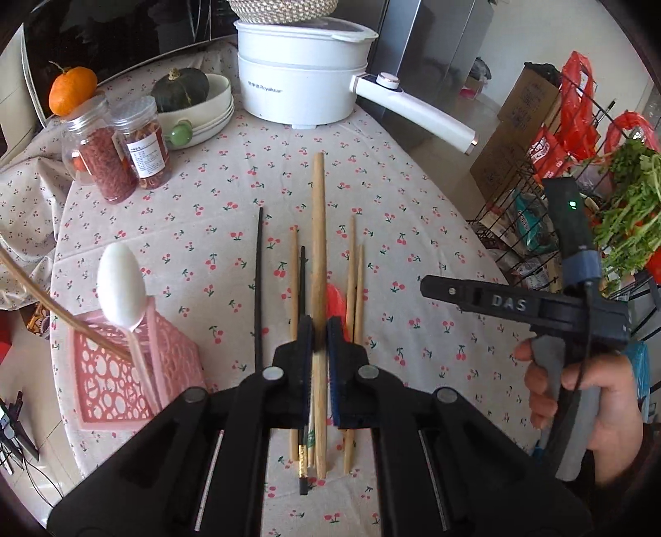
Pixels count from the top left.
[request] What's the range from the camera to point (509, 122)?
A. 32 cm B. 68 cm
[reply] B. 68 cm
[request] What's the distance to point (343, 193) from the camera position?
A. 21 cm B. 33 cm C. 14 cm D. 9 cm
[reply] B. 33 cm
[request] Between point (475, 306) and point (244, 267), which is nearer the lens?
A. point (475, 306) B. point (244, 267)
[reply] A. point (475, 306)
[request] Which one's nearer, point (180, 218) or point (208, 313)?
A. point (180, 218) B. point (208, 313)
[reply] B. point (208, 313)
[request] Estimate how far point (180, 218) lies from point (208, 313) in the physical scene.
A. 6 cm B. 8 cm C. 13 cm
[reply] C. 13 cm
